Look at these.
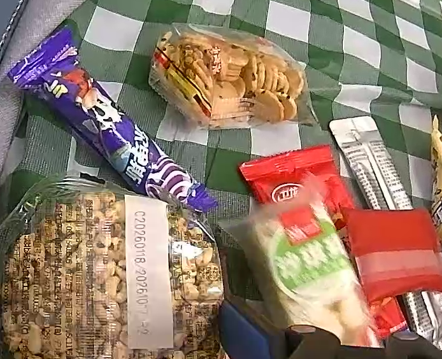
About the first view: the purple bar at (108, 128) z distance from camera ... 216 mm
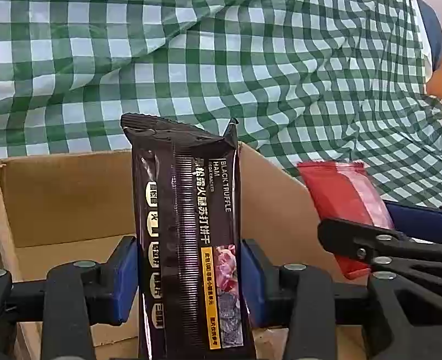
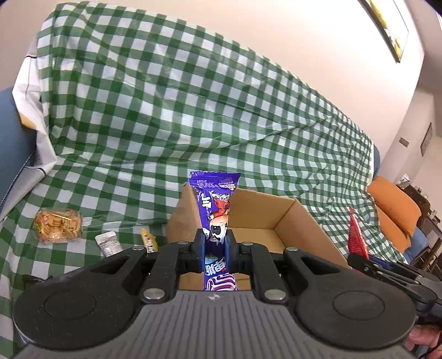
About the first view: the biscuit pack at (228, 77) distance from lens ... 269 mm
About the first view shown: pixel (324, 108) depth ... 320 mm
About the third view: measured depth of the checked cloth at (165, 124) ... 514 mm
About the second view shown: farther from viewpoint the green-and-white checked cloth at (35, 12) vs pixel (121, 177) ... the green-and-white checked cloth at (35, 12)
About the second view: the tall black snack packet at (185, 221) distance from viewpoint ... 138 mm
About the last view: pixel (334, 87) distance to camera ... 837 mm
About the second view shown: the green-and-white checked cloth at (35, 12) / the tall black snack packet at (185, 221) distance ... 529 mm
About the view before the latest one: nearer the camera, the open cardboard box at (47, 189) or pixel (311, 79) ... the open cardboard box at (47, 189)
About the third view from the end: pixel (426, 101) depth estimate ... 355 mm
